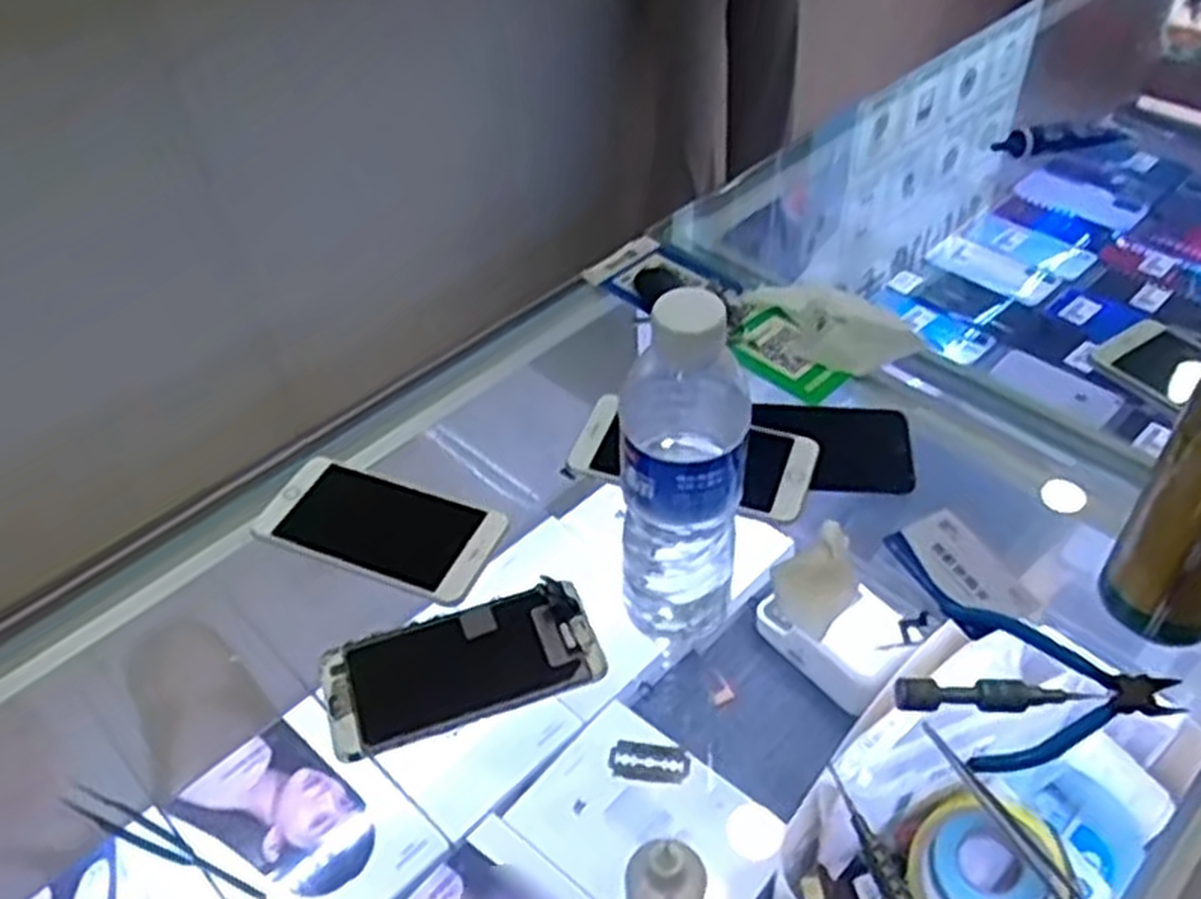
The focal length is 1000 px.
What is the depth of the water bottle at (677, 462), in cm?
49.8
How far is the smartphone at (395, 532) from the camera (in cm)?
64.2
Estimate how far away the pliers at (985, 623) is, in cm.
57.5
